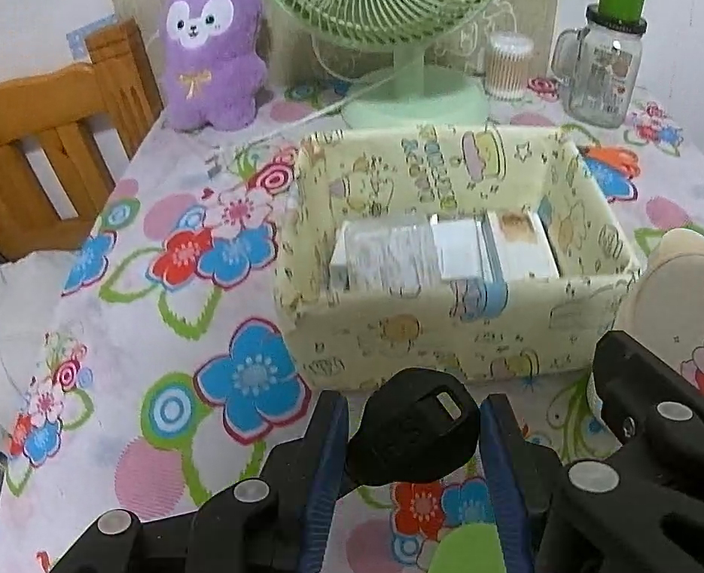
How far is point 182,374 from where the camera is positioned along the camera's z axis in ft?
1.044

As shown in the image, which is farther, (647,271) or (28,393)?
(28,393)

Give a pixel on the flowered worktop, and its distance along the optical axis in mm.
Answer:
[141,436], 290 mm

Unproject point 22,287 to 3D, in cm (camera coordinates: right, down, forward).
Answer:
(-42.3, 0.2, 48.2)

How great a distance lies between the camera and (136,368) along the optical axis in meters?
0.326

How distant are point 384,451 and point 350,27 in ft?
1.193

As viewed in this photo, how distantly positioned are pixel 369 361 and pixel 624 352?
17.7 centimetres

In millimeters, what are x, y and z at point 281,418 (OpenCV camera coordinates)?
(-47, 85, 290)

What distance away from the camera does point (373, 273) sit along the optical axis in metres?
0.298

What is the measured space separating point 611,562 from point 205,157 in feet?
1.734

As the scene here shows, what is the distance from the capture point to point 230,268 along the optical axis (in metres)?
0.381

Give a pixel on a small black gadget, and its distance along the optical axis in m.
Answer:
[413, 429], 0.118 m

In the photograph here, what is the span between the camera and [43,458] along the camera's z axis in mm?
280

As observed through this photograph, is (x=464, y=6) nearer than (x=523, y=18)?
Yes

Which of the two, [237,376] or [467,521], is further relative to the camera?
[237,376]

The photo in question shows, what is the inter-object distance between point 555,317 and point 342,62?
1.574 feet

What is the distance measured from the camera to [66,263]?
0.512 m

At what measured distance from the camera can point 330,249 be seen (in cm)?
34.6

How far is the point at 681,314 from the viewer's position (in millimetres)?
108
